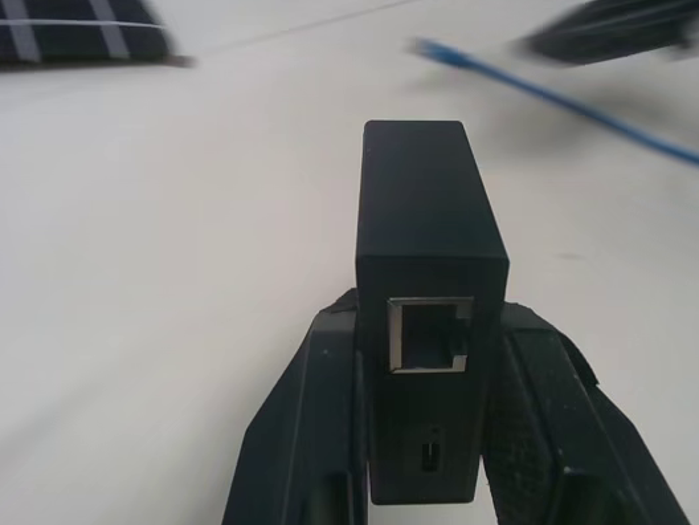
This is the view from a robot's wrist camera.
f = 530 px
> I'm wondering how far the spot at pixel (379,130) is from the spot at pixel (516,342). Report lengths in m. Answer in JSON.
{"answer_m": 0.050}
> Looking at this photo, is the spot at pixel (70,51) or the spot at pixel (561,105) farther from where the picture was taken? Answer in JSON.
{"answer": "spot at pixel (561,105)"}
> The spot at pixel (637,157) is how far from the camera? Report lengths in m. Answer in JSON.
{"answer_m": 0.306}
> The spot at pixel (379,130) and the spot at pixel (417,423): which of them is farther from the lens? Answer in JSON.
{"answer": "spot at pixel (379,130)"}
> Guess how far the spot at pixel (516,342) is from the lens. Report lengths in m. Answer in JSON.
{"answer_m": 0.074}
